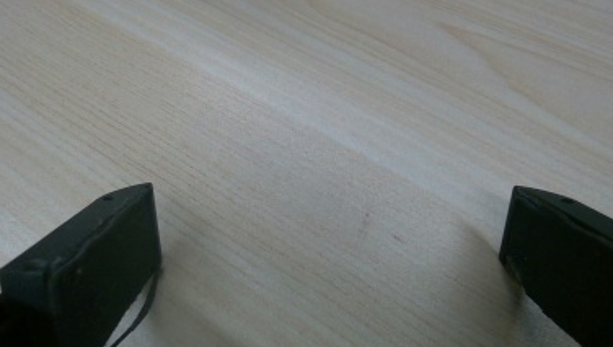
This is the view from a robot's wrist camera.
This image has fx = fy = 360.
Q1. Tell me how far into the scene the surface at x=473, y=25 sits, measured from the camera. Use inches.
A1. Around 5.6 in.

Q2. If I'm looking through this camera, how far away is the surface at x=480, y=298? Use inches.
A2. Around 3.7 in.

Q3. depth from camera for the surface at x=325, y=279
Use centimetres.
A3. Around 9.6 cm.

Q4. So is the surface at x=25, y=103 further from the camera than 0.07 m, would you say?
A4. Yes.

